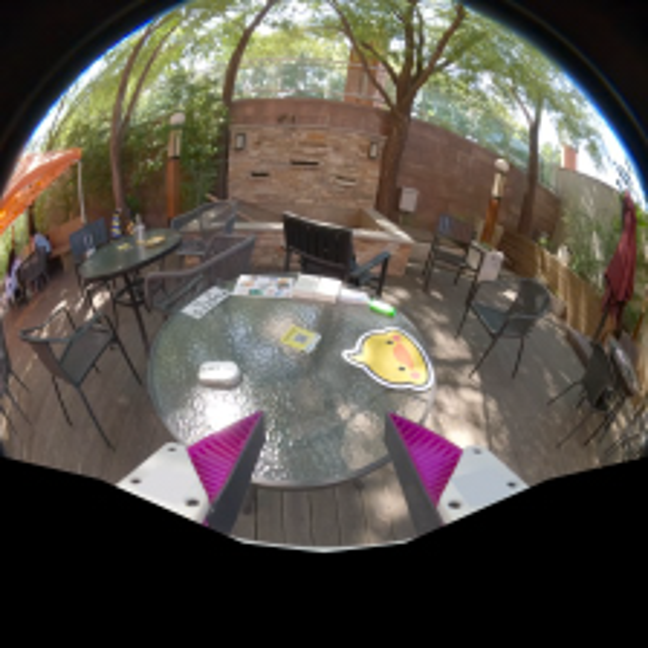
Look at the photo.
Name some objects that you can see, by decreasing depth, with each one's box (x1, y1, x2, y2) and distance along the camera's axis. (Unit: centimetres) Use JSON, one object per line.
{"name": "wooden lamp post", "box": [480, 159, 509, 246], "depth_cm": 275.3}
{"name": "black metal chair", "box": [422, 214, 474, 289], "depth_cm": 261.5}
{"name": "black metal chair", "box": [457, 278, 550, 376], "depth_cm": 149.5}
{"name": "black metal chair", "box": [284, 211, 391, 295], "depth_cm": 136.8}
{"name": "round glass table", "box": [78, 229, 182, 350], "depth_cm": 105.2}
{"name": "black metal chair", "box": [145, 234, 255, 315], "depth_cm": 101.8}
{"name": "open book", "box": [292, 275, 341, 304], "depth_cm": 87.9}
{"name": "green marker", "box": [370, 301, 396, 315], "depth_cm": 84.7}
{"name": "white printed paper", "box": [182, 286, 229, 318], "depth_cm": 76.9}
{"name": "yellow duck mat", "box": [341, 327, 434, 391], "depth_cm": 66.5}
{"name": "round glass table", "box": [148, 295, 434, 489], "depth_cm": 49.8}

